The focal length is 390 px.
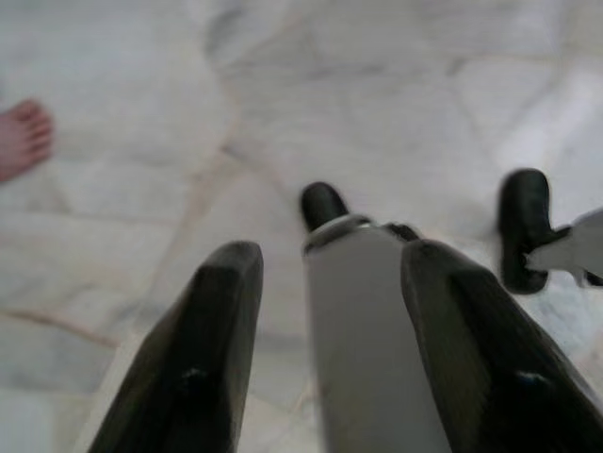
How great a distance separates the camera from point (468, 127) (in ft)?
1.99

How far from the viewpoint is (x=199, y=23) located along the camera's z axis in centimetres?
61.2

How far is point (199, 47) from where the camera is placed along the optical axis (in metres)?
0.61

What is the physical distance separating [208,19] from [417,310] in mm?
649

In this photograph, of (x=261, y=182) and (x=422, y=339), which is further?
(x=261, y=182)

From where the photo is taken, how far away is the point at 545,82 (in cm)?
59.9

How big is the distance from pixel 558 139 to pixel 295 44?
444mm

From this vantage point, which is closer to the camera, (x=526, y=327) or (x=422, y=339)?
(x=526, y=327)

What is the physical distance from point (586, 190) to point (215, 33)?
0.65 metres

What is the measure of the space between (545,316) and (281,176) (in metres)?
0.50

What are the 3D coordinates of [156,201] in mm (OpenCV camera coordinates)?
(-245, -36, 636)

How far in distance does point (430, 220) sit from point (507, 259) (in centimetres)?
12.9

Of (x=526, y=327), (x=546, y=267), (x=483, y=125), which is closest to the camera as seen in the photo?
(x=526, y=327)

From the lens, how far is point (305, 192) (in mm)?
617

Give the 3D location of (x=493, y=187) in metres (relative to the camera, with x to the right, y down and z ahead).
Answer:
(0.304, -0.058, 0.613)

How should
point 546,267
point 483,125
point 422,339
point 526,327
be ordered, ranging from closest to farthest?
point 526,327, point 422,339, point 546,267, point 483,125

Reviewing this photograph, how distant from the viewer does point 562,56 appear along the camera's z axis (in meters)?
0.59

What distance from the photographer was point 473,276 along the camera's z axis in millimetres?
73

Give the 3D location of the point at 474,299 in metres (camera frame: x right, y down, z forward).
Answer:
(0.030, 0.013, 0.067)

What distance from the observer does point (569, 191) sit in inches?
24.17

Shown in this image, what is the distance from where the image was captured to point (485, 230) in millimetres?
619

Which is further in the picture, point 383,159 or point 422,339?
point 383,159

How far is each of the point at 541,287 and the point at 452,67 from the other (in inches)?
14.15
